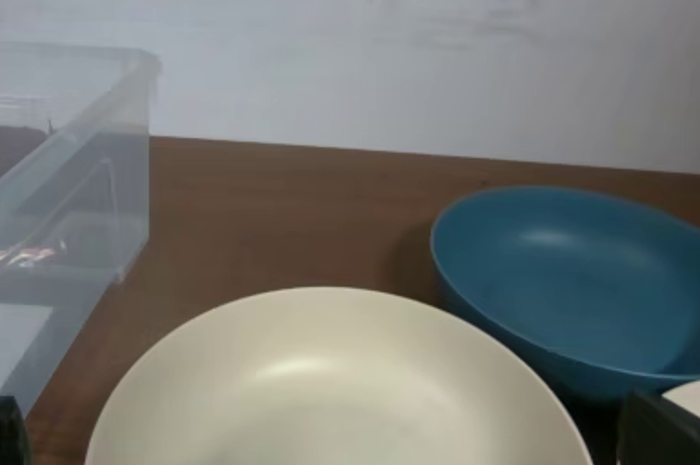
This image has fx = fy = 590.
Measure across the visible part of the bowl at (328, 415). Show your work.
Actual size ≈ 19.8 cm
Opposite edges: (100, 414), (566, 414)
Size in pixels = 566 − 100 = 466 px
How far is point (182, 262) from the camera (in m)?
0.430
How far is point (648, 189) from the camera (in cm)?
57.1
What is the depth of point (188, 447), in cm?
27.4
